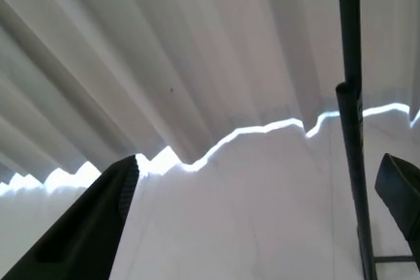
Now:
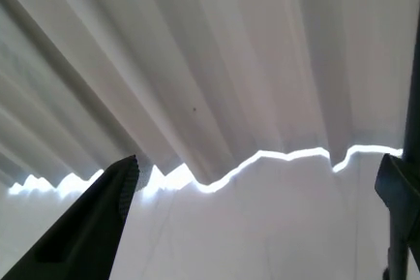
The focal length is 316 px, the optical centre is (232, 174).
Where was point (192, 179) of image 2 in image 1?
[176, 161]
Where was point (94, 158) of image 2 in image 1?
[79, 149]
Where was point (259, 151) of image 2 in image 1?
[237, 129]
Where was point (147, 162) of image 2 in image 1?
[133, 148]
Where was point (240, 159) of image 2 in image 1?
[219, 137]
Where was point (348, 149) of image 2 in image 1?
[319, 116]
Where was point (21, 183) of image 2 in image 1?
[7, 183]
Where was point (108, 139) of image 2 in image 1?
[93, 126]
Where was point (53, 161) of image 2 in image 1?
[40, 157]
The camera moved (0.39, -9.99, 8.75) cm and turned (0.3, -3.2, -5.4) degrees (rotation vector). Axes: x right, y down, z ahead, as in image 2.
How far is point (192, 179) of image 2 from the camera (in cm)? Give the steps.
In image 1: (176, 161)
Lens distortion: small
Without the rotation = (176, 161) rotated by (-0.3, 3.2, 5.4) degrees = (195, 158)
Shift in y = 158 − 179 = -21 px
Pixels from centre = 158 − 174 = -16 px
Depth = (focal length × move down − pixels from centre × move ahead) / shift = (316 × (-9.99) − (-16) × 8.75) / (-21) = (-3156.84 − (-140)) / (-21) = -3016.84 / (-21) = 143.7 cm
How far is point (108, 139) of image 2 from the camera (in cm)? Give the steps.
In image 1: (93, 126)
Lens distortion: small
Without the rotation = (93, 126) rotated by (-0.3, 3.2, 5.4) degrees = (119, 117)
Shift in y = 117 − 139 = -22 px
Pixels from centre = 117 − 174 = -57 px
Depth = (focal length × move down − pixels from centre × move ahead) / shift = (316 × (-9.99) − (-57) × 8.75) / (-22) = (-3156.84 − (-498.75)) / (-22) = -2658.09 / (-22) = 120.8 cm
